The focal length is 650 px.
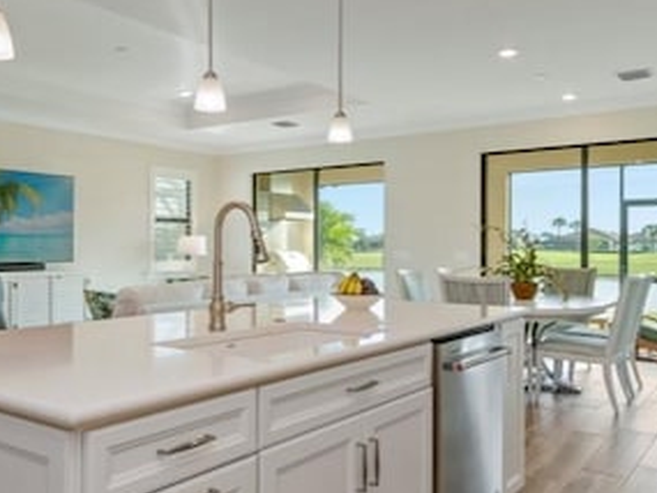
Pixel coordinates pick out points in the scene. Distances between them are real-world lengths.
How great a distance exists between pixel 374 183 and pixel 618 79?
3.48 metres

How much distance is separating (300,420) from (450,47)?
12.8ft

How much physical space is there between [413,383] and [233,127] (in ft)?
20.8

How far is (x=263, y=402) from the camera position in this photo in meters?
1.52

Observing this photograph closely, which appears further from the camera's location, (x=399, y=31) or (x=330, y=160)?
(x=330, y=160)

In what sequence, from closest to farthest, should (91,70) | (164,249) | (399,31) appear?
1. (399,31)
2. (91,70)
3. (164,249)

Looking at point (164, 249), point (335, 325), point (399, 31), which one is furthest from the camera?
point (164, 249)

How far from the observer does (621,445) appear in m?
3.87

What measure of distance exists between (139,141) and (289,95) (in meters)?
2.40

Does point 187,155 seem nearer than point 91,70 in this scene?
No

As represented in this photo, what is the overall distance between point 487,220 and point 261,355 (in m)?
6.21

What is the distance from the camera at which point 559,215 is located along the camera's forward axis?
283 inches

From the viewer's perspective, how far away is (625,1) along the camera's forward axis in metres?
3.96

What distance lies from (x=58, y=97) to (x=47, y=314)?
7.69 ft

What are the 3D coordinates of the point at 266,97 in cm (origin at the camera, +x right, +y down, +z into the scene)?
(-72, -168, 731)

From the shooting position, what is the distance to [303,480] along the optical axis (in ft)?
5.36

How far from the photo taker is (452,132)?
25.6 feet

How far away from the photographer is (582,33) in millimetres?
4558

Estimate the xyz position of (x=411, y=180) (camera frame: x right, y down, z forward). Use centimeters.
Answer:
(101, -81, 810)

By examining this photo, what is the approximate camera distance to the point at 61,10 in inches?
175

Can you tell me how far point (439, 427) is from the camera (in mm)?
2257

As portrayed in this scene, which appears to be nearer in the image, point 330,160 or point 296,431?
point 296,431

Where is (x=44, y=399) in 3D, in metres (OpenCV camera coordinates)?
(-0.52, 0.28, 1.17)
